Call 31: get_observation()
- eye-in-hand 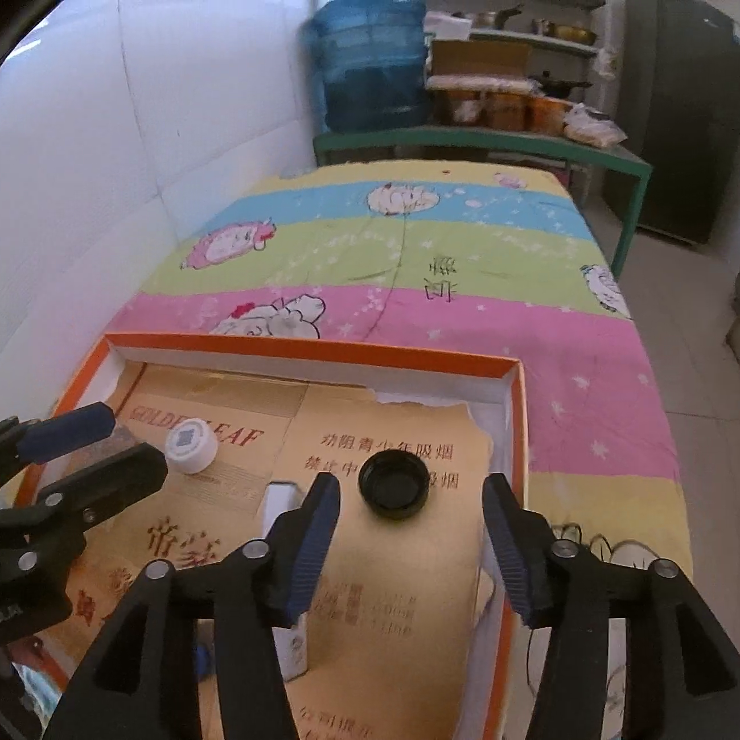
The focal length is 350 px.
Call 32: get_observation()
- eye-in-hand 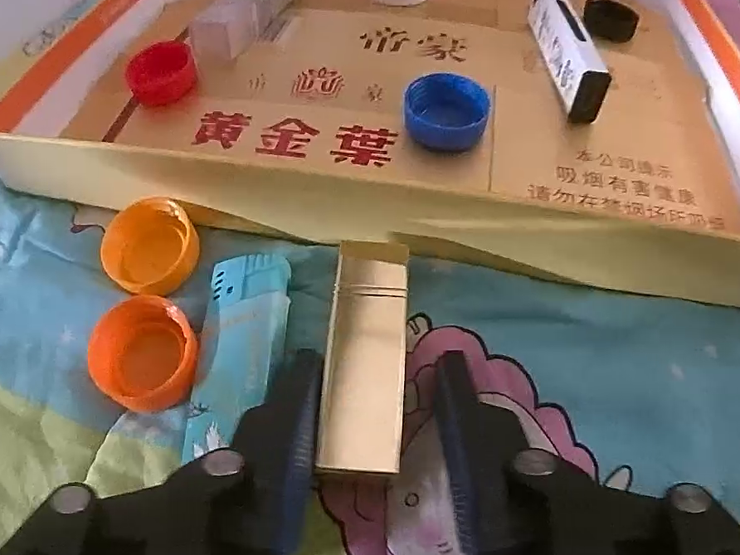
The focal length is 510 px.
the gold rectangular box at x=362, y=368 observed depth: 11 cm
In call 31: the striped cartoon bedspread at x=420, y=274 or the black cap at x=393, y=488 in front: the black cap
